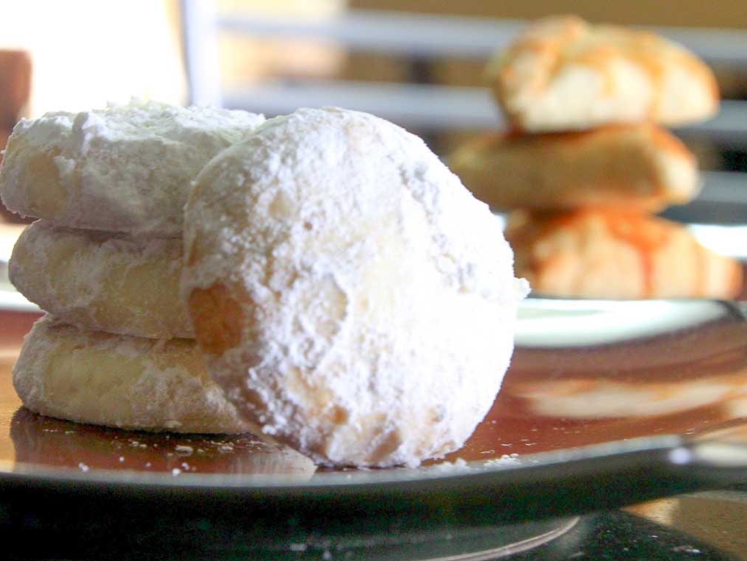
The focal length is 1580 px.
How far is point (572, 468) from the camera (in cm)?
22.0
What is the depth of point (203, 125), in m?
0.281
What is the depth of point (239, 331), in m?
0.250
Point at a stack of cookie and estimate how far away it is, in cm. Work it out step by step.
Pixel: (114, 263)
Endpoints: (108, 108), (120, 426)
Apparent size = √((120 − 108)² + (426 − 108)²) = 318 px
Real size ≈ 5.7 cm
Distance from the camera = focal length × real size / apparent size = 1580 × 5.7 / 318 = 28.3 cm
